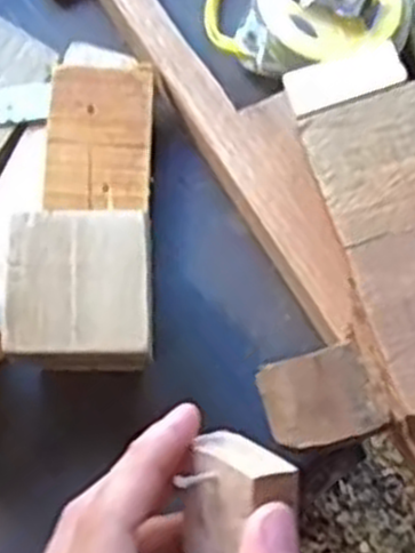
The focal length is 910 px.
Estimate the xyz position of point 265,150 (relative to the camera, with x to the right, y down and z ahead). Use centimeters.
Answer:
(2.3, -4.9, 35.3)

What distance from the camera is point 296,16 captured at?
369mm

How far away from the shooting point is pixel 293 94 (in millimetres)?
324

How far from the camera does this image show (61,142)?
0.36 meters

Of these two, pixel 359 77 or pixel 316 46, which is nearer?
pixel 359 77

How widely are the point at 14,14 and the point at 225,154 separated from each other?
5.18 inches

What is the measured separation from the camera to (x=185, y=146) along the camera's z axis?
382 millimetres

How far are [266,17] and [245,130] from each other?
2.05 inches

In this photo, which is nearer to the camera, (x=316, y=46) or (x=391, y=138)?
(x=391, y=138)

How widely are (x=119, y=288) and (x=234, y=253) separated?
0.236 ft

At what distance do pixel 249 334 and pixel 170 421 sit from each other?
8.3cm

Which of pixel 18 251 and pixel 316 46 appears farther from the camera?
pixel 316 46

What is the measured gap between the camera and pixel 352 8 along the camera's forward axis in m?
0.36

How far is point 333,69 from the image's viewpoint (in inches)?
12.74

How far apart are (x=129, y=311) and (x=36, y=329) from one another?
1.24 inches

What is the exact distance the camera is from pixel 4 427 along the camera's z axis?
34.5 centimetres

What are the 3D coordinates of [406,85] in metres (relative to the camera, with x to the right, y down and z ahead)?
(0.069, -0.067, 0.317)

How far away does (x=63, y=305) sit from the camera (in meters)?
0.30

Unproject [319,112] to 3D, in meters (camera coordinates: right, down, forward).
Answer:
(0.040, -0.058, 0.321)

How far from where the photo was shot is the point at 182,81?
1.201 feet

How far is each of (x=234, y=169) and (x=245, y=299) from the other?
5.1 cm
